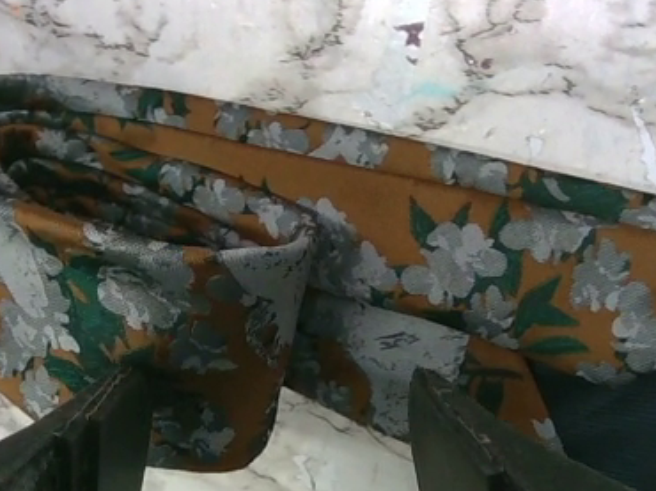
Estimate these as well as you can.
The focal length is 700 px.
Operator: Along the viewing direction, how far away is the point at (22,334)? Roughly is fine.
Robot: about 16 centimetres
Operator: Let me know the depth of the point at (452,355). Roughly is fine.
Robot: about 16 centimetres
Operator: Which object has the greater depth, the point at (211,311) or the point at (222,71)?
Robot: the point at (222,71)
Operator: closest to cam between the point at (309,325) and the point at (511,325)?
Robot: the point at (511,325)
